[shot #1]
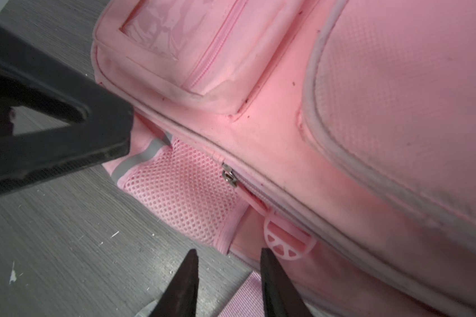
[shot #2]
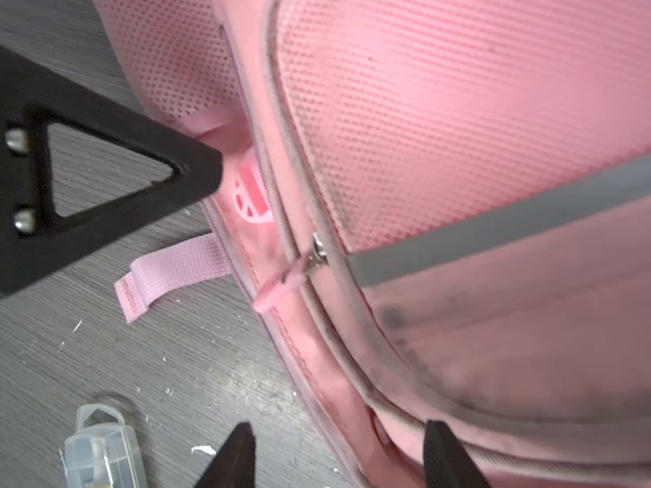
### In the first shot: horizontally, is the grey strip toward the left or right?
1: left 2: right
1

